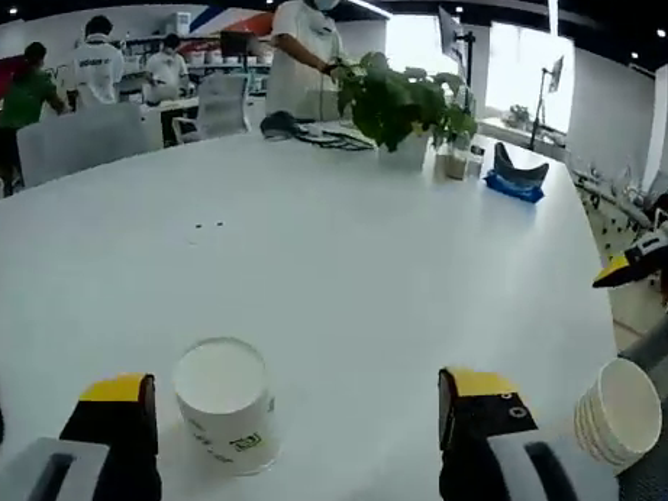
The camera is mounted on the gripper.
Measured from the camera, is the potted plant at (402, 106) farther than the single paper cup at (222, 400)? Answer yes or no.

yes

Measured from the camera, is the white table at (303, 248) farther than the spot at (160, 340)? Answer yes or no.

yes

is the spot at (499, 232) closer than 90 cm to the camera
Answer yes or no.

yes

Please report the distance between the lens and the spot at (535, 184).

67.9 cm

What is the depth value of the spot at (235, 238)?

42.0 cm

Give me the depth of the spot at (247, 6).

442.5 cm

